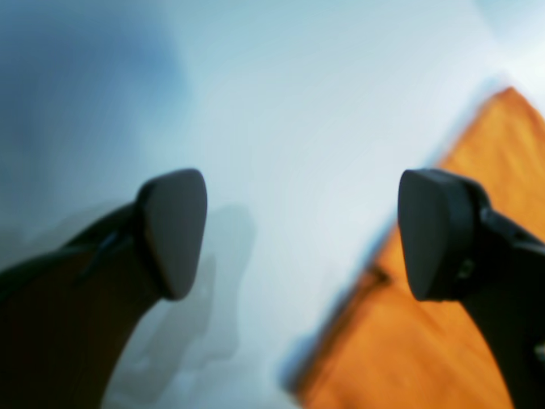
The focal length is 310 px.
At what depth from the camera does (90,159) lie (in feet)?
0.688

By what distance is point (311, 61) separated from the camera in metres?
0.239

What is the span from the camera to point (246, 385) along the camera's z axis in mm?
205

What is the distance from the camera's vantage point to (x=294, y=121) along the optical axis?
9.15 inches

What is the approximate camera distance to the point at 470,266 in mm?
69

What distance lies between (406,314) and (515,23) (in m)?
0.292

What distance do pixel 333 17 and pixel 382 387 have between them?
0.942 ft

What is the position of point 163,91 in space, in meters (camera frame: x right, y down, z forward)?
(-0.074, -0.078, 0.222)

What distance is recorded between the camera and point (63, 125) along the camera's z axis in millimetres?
210

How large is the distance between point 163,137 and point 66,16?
0.328ft

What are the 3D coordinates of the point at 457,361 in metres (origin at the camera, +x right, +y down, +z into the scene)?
(0.144, 0.123, 0.223)

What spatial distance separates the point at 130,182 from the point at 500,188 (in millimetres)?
290

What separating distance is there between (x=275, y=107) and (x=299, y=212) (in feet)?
0.265

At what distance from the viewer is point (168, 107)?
221 millimetres

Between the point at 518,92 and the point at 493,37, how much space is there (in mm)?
56

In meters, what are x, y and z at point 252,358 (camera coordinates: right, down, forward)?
(-0.012, 0.103, 0.208)

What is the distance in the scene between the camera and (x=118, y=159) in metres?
0.212

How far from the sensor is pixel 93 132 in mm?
212
